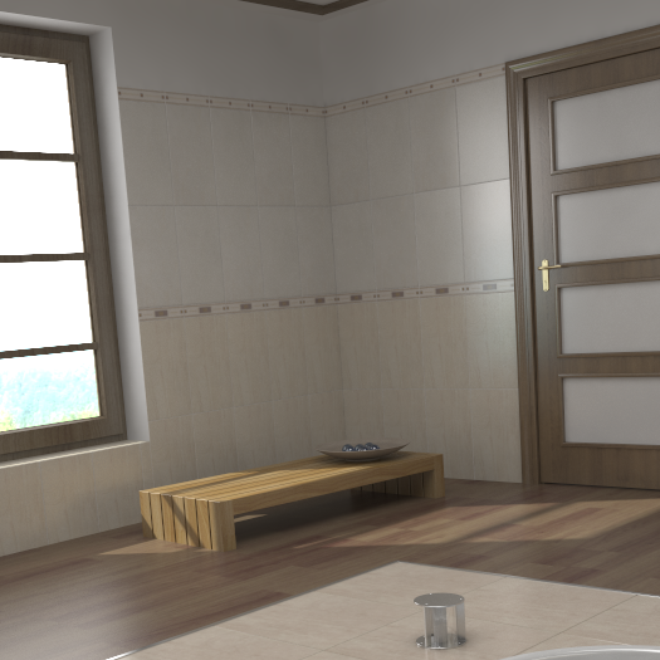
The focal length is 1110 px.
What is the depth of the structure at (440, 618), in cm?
333.5
